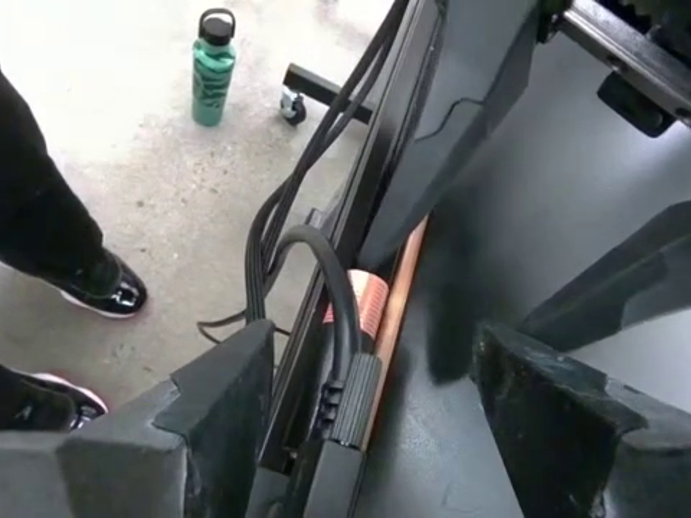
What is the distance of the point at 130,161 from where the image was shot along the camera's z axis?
929mm

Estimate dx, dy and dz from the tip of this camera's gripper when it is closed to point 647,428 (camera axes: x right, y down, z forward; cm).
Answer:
(3.3, 0.3, -4.9)

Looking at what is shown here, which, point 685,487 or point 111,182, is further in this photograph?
point 111,182

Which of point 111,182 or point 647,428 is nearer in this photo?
point 647,428

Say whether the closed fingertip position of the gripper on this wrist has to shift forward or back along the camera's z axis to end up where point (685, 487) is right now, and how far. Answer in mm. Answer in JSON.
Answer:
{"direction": "back", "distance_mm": 60}

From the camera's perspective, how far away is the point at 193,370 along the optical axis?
0.078 meters

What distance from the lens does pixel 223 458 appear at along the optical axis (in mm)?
70

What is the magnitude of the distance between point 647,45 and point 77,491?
0.400 ft

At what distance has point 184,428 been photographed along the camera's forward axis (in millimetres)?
60

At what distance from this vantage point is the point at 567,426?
0.071m

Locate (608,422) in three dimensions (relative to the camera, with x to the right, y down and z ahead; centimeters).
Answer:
(3.5, 2.2, 6.3)

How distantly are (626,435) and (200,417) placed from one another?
5.5cm

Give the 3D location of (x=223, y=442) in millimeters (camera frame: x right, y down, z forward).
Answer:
(-19, 28, 70)

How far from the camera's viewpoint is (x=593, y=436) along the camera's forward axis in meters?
0.065

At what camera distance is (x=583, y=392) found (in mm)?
71

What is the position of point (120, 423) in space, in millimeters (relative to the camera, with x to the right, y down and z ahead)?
(-30, 22, 60)

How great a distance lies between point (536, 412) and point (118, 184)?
975 millimetres

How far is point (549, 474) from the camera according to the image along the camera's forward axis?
7.6 centimetres

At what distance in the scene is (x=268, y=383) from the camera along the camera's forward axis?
0.309 feet

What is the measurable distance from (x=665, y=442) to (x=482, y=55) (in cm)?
6.9

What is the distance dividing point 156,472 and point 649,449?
0.057 metres

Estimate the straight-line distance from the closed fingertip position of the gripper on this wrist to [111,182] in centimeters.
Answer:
93.9

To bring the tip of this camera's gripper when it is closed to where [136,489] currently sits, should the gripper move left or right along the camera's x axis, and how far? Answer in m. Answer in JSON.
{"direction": "left", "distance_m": 0.027}
